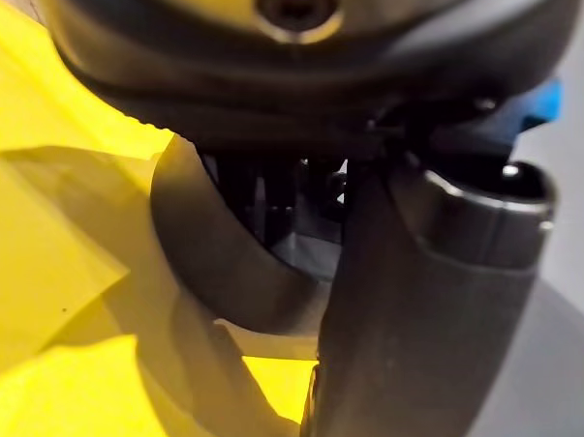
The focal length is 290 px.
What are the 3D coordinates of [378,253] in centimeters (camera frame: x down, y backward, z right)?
(0.7, -5.1, 1.6)

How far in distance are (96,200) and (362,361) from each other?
0.10 meters

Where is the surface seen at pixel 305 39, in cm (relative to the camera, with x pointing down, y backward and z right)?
(-2.5, -4.2, 0.2)

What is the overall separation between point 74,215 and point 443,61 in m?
0.10

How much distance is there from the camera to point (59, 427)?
60mm

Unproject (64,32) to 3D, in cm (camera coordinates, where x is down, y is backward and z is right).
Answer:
(-2.9, -4.6, -3.5)

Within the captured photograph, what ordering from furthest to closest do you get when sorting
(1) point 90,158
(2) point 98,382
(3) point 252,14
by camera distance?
(1) point 90,158
(2) point 98,382
(3) point 252,14

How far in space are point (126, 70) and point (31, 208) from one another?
0.06m

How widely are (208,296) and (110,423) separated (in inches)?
1.80

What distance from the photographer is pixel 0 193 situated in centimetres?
8.0

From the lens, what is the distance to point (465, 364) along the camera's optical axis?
47 mm

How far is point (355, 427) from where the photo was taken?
59 millimetres

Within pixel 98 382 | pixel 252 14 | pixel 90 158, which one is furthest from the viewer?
pixel 90 158

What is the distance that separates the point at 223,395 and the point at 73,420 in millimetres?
49

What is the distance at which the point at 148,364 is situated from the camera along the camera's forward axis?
84 mm

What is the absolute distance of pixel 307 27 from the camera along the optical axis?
4.2 centimetres

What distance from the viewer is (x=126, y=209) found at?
103mm

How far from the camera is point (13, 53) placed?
0.11 meters

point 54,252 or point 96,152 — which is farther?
point 96,152

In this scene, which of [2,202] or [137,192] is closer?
[2,202]

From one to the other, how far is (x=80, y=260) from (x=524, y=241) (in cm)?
10.6

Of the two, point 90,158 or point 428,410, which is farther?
point 90,158

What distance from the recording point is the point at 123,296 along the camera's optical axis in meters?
0.09
